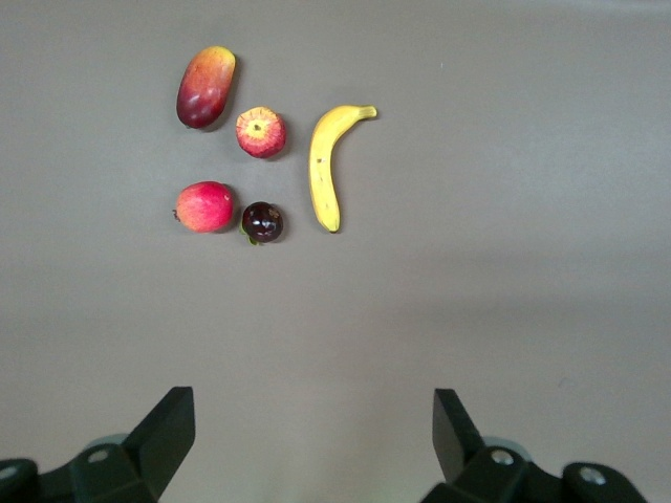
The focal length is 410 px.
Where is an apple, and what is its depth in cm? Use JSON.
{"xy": [260, 131], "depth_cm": 55.6}
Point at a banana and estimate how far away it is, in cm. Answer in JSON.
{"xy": [324, 168], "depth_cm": 58.5}
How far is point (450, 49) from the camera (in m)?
0.593
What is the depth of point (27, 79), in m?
0.621
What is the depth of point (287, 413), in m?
0.667
